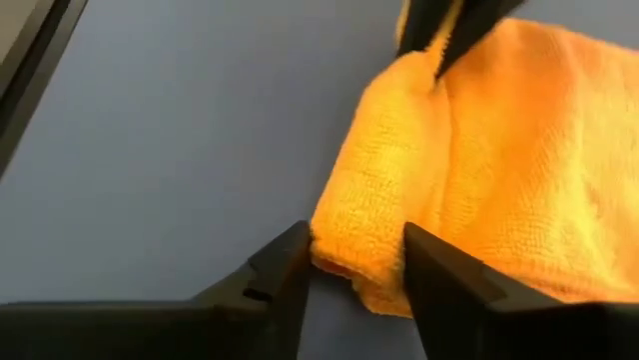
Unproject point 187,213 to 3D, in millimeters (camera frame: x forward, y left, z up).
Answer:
(111, 45, -11)

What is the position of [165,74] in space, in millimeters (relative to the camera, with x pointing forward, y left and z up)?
(141, 67, 47)

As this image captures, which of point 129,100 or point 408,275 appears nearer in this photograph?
point 408,275

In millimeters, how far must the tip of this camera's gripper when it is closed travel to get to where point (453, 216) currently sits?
38

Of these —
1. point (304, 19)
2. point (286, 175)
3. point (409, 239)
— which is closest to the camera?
point (409, 239)

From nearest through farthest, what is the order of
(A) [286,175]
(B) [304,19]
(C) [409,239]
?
(C) [409,239]
(A) [286,175]
(B) [304,19]

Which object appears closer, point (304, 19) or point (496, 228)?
point (496, 228)

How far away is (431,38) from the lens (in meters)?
0.126

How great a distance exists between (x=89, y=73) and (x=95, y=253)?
0.079 meters

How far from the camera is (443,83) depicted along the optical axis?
13.9 cm

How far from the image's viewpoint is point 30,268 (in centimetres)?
9.3

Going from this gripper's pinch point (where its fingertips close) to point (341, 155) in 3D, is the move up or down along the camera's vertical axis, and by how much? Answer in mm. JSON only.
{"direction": "up", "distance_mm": 27}

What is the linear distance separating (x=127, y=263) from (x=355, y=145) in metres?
0.082

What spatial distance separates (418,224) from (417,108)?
43mm

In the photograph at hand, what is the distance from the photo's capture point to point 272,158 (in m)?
0.131

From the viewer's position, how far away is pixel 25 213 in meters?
0.100

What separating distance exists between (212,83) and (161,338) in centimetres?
12.8

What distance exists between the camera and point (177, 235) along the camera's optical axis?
10.6cm

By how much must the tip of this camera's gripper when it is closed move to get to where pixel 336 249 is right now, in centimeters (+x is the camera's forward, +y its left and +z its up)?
(-1.5, 0.5, -0.1)

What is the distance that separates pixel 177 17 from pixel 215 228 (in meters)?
0.116

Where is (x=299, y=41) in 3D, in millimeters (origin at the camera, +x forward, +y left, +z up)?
(168, 10, 73)

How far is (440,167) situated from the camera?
120 mm

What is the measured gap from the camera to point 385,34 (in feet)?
0.594

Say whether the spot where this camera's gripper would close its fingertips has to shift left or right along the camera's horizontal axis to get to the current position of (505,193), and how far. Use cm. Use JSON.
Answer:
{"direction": "right", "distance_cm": 5.7}

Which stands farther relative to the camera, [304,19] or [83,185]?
[304,19]

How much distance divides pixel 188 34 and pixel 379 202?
127 millimetres

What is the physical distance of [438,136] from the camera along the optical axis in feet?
0.404
